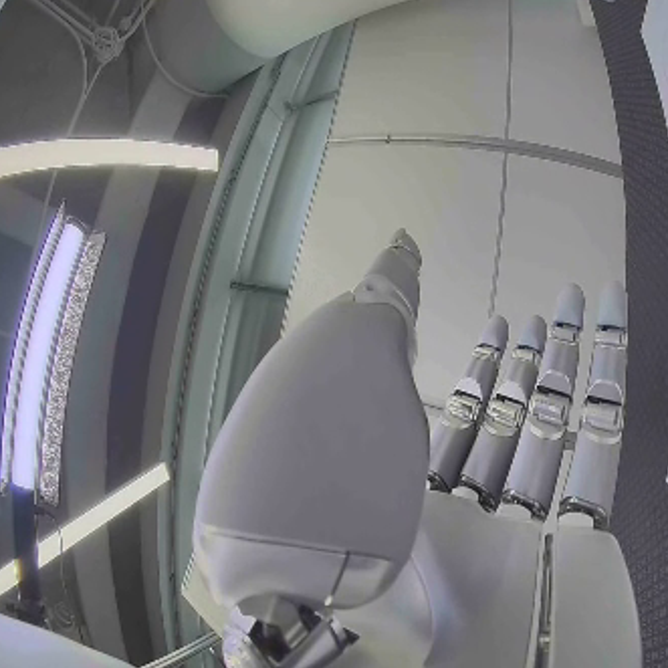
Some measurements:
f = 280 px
(1) How far is the spot at pixel (426,101) from where the picture was taken? I need it in centimeters.
Solution: approx. 100.3 centimetres
(2) How far is the spot at pixel (527,158) from where the picture was taken? I need it in centimeters.
Solution: approx. 75.7 centimetres
(3) How far is the spot at pixel (358,120) from where the picture was taken? I need it in centimeters.
Solution: approx. 120.1 centimetres
(4) How far is the spot at pixel (406,27) from where the picture was taken? I need it in centimeters.
Solution: approx. 109.8 centimetres
(5) How far is the spot at pixel (216,406) from where the picture was taken? I need it in centimeters.
Solution: approx. 200.6 centimetres
(6) How far is the spot at pixel (208,281) from where the picture was taken? I need it in centimeters.
Solution: approx. 182.4 centimetres
